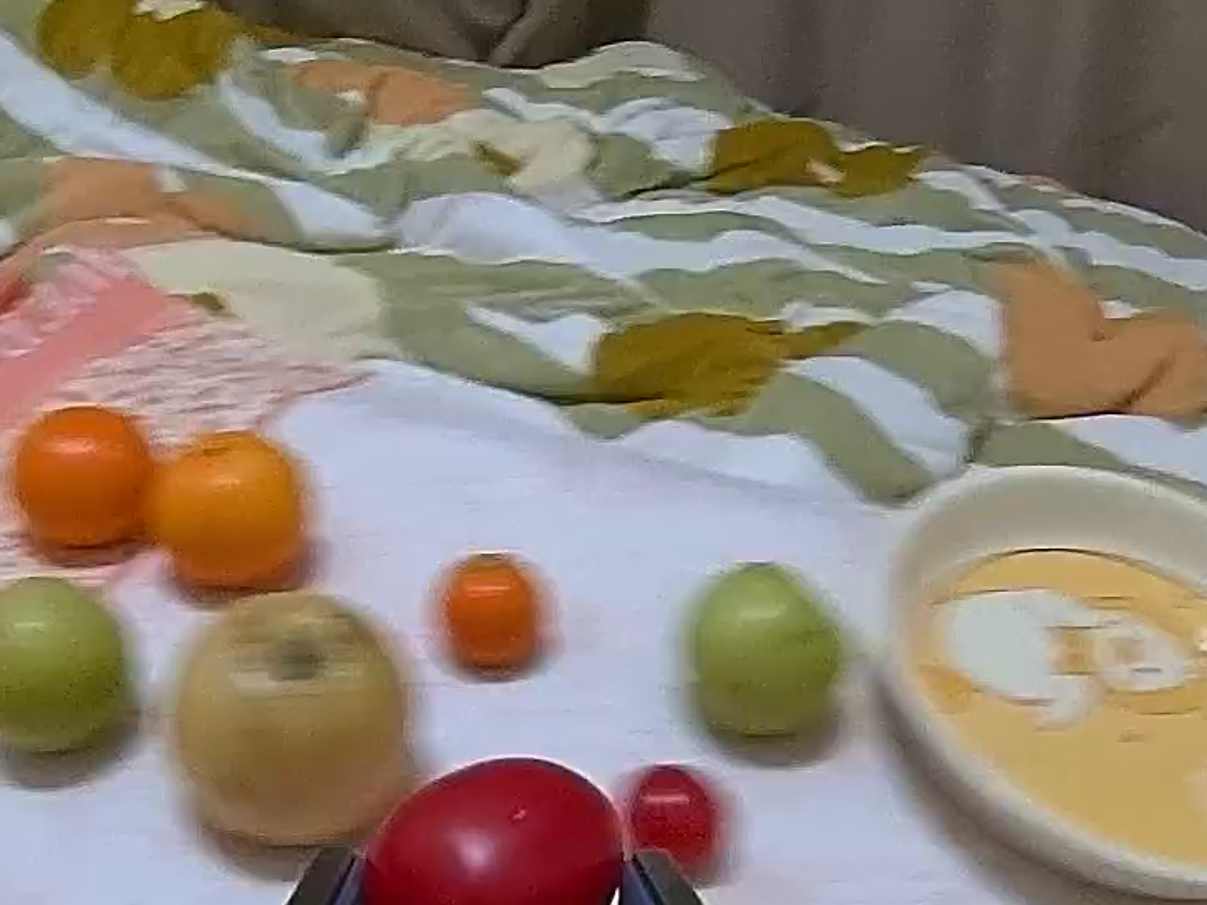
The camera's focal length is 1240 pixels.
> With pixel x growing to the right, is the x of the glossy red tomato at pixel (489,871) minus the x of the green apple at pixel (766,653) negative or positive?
negative
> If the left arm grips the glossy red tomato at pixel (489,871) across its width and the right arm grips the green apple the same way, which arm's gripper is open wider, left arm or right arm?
right arm
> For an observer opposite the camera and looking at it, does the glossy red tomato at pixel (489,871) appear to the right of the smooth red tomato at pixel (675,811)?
yes
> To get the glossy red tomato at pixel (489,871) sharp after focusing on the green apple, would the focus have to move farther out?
no
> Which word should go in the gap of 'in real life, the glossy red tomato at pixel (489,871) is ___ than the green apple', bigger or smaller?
smaller
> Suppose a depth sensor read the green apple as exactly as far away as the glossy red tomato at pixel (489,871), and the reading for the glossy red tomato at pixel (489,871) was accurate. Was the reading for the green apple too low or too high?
too low
